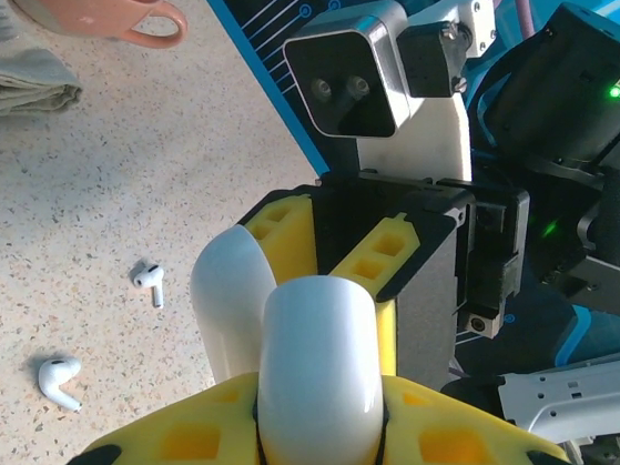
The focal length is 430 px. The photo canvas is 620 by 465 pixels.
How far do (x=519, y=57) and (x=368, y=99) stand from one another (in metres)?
0.10

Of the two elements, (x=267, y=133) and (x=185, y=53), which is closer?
(x=185, y=53)

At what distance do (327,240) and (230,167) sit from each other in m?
0.31

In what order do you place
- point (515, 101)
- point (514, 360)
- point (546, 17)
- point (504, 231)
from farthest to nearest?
point (514, 360)
point (546, 17)
point (515, 101)
point (504, 231)

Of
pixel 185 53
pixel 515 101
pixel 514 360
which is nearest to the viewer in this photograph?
pixel 515 101

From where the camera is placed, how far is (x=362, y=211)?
0.18m

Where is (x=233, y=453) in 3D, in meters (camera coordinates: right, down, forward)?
(-0.011, 0.031, 0.060)

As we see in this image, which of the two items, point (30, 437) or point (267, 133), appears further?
point (267, 133)

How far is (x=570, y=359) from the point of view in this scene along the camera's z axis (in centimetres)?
72.6

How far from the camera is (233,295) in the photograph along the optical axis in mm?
94

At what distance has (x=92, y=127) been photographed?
1.124 feet

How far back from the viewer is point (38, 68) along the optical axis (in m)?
0.28

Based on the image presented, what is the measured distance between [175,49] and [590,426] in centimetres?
55.8

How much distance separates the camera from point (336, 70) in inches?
6.01

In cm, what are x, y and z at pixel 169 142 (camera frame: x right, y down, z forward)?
(-13.2, -8.4, 40.7)

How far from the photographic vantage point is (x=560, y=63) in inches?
7.07

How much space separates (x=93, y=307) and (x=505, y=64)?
0.921 ft

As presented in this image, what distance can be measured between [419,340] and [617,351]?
0.76m

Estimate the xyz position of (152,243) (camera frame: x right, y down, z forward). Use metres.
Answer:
(-0.125, 0.009, 0.344)

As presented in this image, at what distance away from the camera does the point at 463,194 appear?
0.15 m

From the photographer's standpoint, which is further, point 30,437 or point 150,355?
point 150,355

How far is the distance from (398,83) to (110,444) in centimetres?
13.4

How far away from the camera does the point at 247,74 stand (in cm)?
59.2
